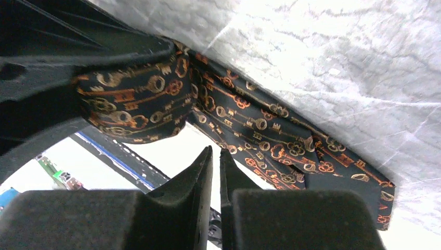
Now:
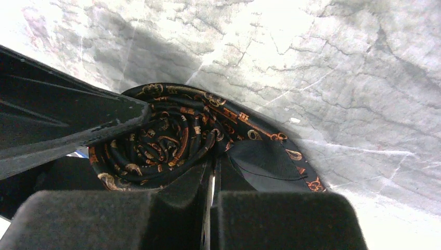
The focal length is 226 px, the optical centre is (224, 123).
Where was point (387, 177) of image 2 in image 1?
[411, 131]
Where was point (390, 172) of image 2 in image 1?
[416, 125]
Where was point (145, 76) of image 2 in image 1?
[175, 21]
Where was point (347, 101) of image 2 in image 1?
[395, 49]
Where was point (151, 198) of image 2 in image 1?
on the gripper
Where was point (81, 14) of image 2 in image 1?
out of view
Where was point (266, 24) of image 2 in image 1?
out of view
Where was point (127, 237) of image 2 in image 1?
on the gripper
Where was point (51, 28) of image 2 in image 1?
out of view
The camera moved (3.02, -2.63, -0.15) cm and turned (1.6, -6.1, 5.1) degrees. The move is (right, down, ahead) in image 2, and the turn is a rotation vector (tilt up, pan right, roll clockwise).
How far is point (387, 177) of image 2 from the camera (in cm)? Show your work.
In image 1: (411, 131)
Lens distortion: small
Without the rotation = (411, 131) rotated by (-1.6, 6.1, -5.1) degrees = (456, 119)
Shift in x = 456 - 387 = 69 px
Pixels from centre = 456 - 224 = 232 px
Depth = (focal length * move right - pixels from centre * move ahead) / shift = (226 * 3.02 - 232 * (-0.15)) / 69 = (682.52 - (-34.8)) / 69 = 717.32 / 69 = 10.4 cm
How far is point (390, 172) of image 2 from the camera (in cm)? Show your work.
In image 1: (416, 125)
Lens distortion: small
Without the rotation = (416, 125) rotated by (-1.6, 6.1, -5.1) degrees = (461, 112)
Shift in x = 461 - 390 = 71 px
Pixels from centre = 461 - 224 = 237 px
Depth = (focal length * move right - pixels from centre * move ahead) / shift = (226 * 3.02 - 237 * (-0.15)) / 71 = (682.52 - (-35.55)) / 71 = 718.07 / 71 = 10.1 cm
